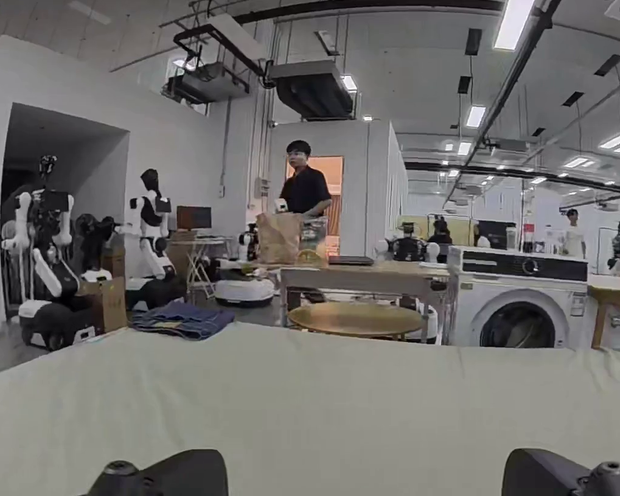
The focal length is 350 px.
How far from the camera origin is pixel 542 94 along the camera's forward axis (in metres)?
7.34

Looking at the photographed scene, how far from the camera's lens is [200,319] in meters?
1.00

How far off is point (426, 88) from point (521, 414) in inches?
373.27

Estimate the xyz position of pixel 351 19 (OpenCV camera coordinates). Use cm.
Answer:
(65.2, -459.1, 599.8)

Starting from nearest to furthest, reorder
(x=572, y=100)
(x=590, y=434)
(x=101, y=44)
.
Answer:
(x=590, y=434) → (x=101, y=44) → (x=572, y=100)

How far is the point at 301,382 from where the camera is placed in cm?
66.4

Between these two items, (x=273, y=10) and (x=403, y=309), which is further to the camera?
(x=273, y=10)

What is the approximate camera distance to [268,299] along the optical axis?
4.16 m

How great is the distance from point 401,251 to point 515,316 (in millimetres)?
1503

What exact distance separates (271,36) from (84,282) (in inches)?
209.25

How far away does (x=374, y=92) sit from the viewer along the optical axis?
346.83 inches

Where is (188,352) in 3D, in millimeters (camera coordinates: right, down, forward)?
(-303, 246, 795)

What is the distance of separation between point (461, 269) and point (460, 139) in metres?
8.27

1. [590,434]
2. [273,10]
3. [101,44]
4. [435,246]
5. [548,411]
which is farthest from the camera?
[101,44]

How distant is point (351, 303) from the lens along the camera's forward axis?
2184mm

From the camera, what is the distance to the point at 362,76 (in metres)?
8.40

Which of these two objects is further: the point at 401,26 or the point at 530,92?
the point at 530,92

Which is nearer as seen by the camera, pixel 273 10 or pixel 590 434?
pixel 590 434

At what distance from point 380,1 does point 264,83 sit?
2.80 metres

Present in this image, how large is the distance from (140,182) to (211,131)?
2.01 metres

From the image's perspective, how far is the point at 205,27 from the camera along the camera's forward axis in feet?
13.15

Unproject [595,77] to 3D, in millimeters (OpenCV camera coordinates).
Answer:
(6463, -4399, 5730)

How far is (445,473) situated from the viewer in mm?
357
